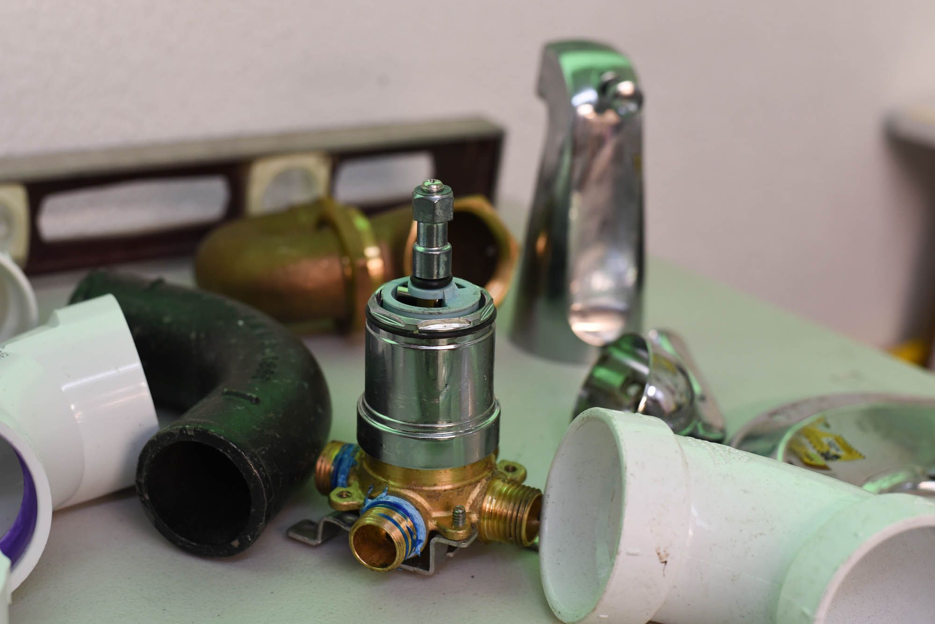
Input: depth check: the brass pipe fitting at x=340, y=257 vs the blue thread sealant tape at x=406, y=512, which is farther
Output: the brass pipe fitting
Input: i need the depth for the chrome valve cartridge at x=430, y=357
Give it in cm. Round it. Say it as you would aloud.
Output: forty-eight centimetres
Input: Guess how far the chrome faucet spout at x=583, y=209 is from the lens. Give it in cm. Round it. Say it as you would aloud.
Output: sixty-seven centimetres
Input: What's the depth of the black rubber pipe elbow at x=219, y=414 in this frame? Give it in cm. Round it. Say it as you would aloud.
Output: fifty centimetres
Input: Give me the depth of pixel x=183, y=69. Give it in cm. Round it. Say it as you would aloud.
Output: seventy-nine centimetres
Input: Estimate depth: pixel x=455, y=2. Give it in cm. Round it. Say it as you would aloud.
Output: eighty-seven centimetres
Input: distance the brass pipe fitting at x=340, y=257 and the chrome valve cartridge at x=430, y=357
Give it in cm. Round it. Say it as you would aloud.
Output: nineteen centimetres
